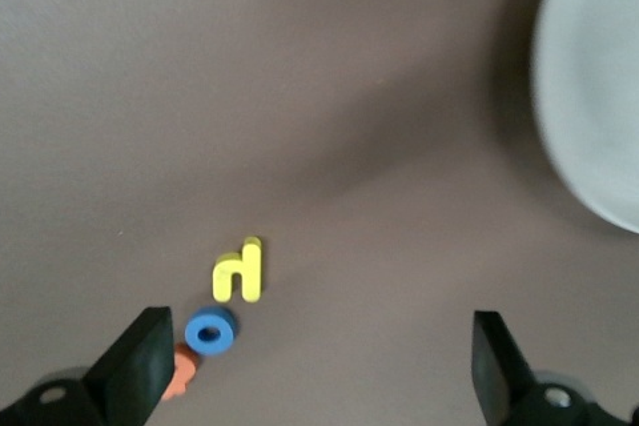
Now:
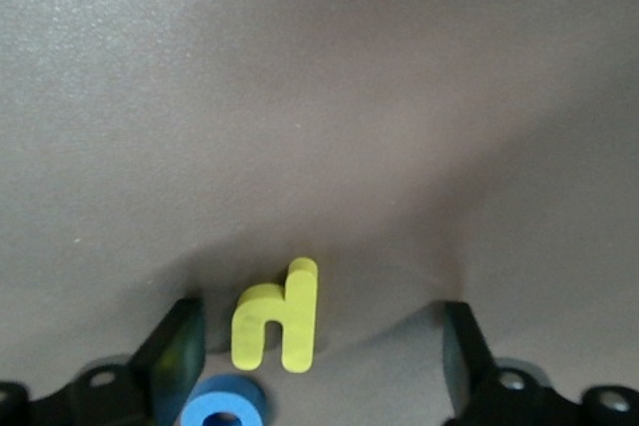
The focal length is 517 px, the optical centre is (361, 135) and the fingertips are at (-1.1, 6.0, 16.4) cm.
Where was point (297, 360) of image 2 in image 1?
[251, 295]
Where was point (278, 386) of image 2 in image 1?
[241, 311]
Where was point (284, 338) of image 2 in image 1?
[243, 283]
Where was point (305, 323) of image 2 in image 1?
[255, 274]
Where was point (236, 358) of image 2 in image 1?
[216, 294]
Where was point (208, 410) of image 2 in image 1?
[200, 326]
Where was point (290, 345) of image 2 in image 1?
[247, 287]
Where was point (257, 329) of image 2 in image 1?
[227, 278]
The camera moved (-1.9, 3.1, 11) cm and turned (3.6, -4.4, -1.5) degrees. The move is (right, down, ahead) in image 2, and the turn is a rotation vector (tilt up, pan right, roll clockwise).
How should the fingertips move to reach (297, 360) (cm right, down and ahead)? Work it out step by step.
In image 1: (251, 295)
Lens distortion: small
Without the rotation = (251, 295) rotated by (-3.6, 4.4, 1.5) degrees = (285, 326)
Parallax in y = 326 - 360 = -34 px
Pixels from centre = 326 - 135 = 191 px
Depth = (focal length × move down - pixels from centre × move ahead) / parallax = (517 × 3.1 - 191 × 11) / (-34) = (1602.7 - 2101) / (-34) = -498.3 / (-34) = 14.7 cm
Right of the camera = (x - centre x) × depth / focal length = (297 - 361) × 14.7 / 517 = -1.8 cm
Down from the camera = (y - centre y) × depth / focal length = (360 - 135) × 14.7 / 517 = 6.4 cm
Offset = (right, down, depth) - fingertips = (-1.8, 6.4, 14.7) - (-1.1, 6.0, 16.4) = (-0.7, 0.4, -1.7) cm
Between the fingers? yes
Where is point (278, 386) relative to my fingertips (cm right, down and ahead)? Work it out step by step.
In image 1: (241, 311)
Lens distortion: small
Without the rotation = (241, 311) rotated by (-3.6, 4.4, 1.5) degrees = (275, 342)
Parallax in y = 342 - 386 = -44 px
Pixels from centre = 342 - 135 = 207 px
Depth = (focal length × move down - pixels from centre × move ahead) / parallax = (517 × 3.1 - 207 × 11) / (-44) = (1602.7 - 2277) / (-44) = -674.3 / (-44) = 15.3 cm
Right of the camera = (x - centre x) × depth / focal length = (278 - 361) × 15.3 / 517 = -2.5 cm
Down from the camera = (y - centre y) × depth / focal length = (386 - 135) × 15.3 / 517 = 7.4 cm
Offset = (right, down, depth) - fingertips = (-2.5, 7.4, 15.3) - (-1.1, 6.0, 16.4) = (-1.4, 1.4, -1.1) cm
Between the fingers? maybe
